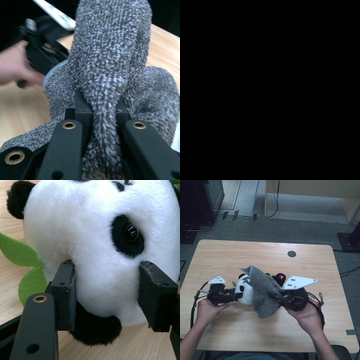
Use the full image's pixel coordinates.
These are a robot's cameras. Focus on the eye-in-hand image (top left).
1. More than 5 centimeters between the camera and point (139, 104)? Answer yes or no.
Yes.
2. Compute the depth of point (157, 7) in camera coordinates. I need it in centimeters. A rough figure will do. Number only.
138
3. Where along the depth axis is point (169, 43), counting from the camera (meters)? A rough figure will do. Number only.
0.50
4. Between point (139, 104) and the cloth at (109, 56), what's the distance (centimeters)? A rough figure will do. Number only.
4
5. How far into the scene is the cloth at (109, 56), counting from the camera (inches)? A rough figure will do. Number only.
4
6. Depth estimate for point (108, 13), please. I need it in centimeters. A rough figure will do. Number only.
10
